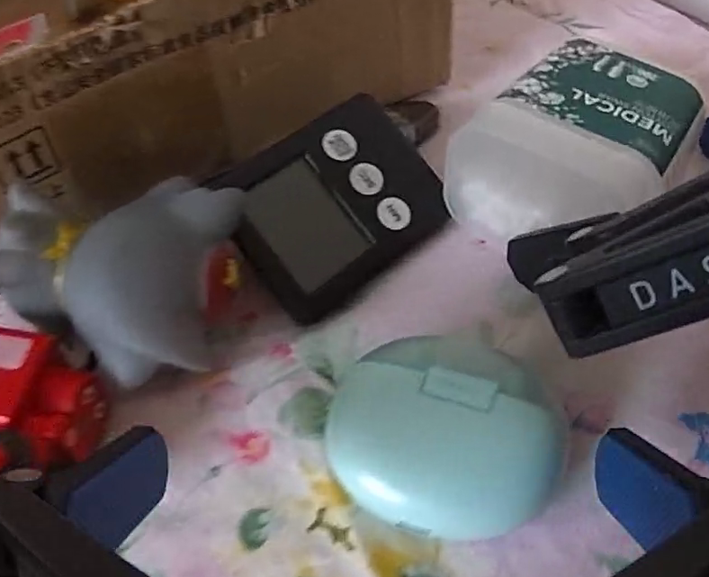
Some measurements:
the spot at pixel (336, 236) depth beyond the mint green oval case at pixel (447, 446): 5.3 cm
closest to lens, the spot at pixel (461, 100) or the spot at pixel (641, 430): the spot at pixel (641, 430)
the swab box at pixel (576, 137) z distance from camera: 18.3 cm
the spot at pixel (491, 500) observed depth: 14.4 cm
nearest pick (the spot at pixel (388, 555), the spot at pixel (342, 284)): the spot at pixel (388, 555)
